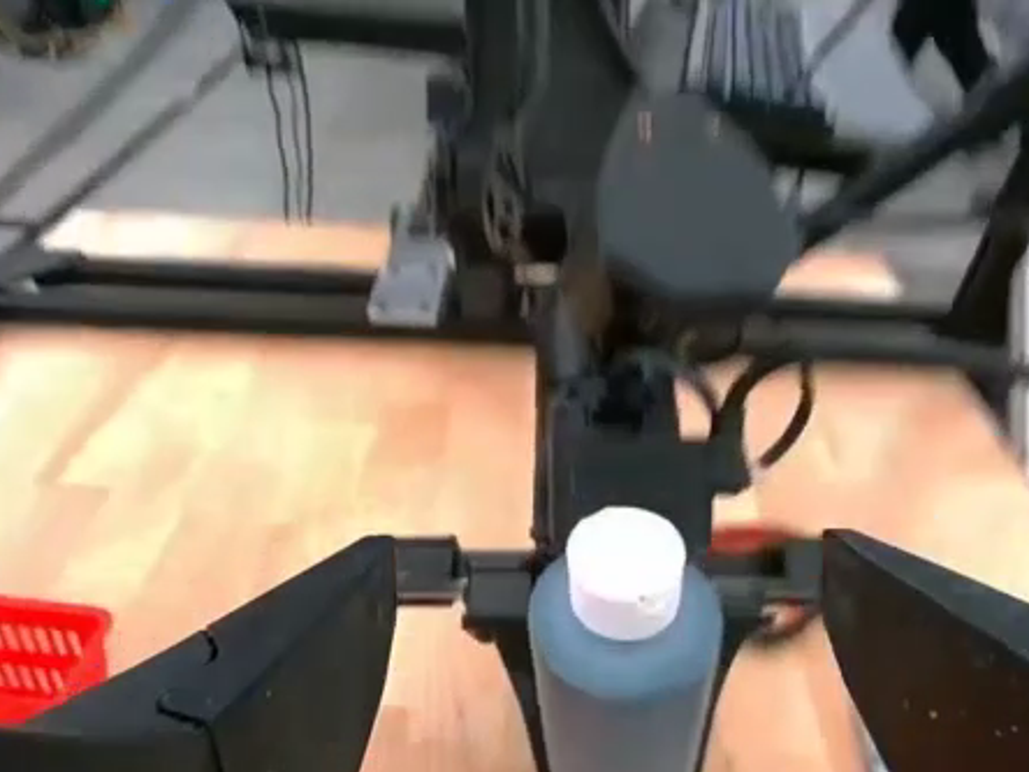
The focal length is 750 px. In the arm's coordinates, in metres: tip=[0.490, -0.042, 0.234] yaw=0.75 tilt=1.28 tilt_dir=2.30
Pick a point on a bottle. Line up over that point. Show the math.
Bottle: at (624, 661)
Spot straight below the gripper: below the picture
Error right in the picture ≈ 0.016 m
Error up in the picture ≈ 0.032 m
Picture right, in the arm's axes = (cos(yaw), sin(yaw)) = (cos(0.75), sin(0.75)) = (0.732, 0.682)
Picture up, in the arm's axes = (-sin(yaw), cos(yaw)) = (-0.682, 0.732)
Move = error right * picture right + error up * picture up = 0.016 * (0.732, 0.682) + 0.032 * (-0.682, 0.732) = (-0.010, 0.034) m
Target = tip + move = (0.490, -0.042) + (-0.010, 0.034) = (0.480, -0.008) m
Length of the move = sqrt((-0.010)^2 + 0.034^2) = 0.035 m
Lined up before the move (within 0.02 m)? 0.035 >= 0.02, so no
